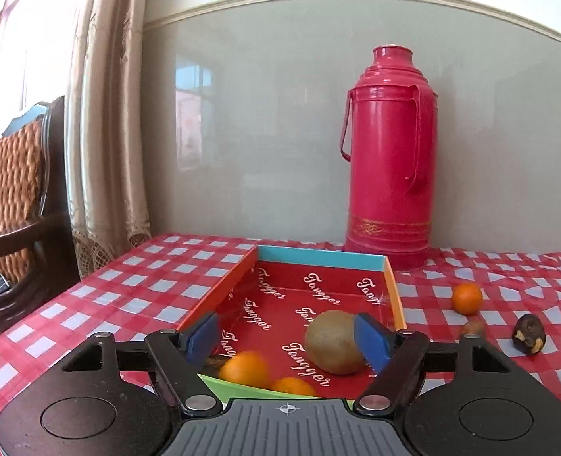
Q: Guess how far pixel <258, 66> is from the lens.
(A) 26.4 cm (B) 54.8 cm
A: (B) 54.8 cm
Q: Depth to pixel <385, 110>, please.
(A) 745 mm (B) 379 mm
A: (B) 379 mm
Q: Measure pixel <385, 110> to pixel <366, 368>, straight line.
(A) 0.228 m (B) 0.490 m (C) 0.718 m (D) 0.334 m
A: (D) 0.334 m
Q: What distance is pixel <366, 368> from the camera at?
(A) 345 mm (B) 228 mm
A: (B) 228 mm
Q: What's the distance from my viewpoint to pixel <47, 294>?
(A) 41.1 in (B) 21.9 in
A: (B) 21.9 in
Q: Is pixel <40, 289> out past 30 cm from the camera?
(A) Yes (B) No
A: (A) Yes
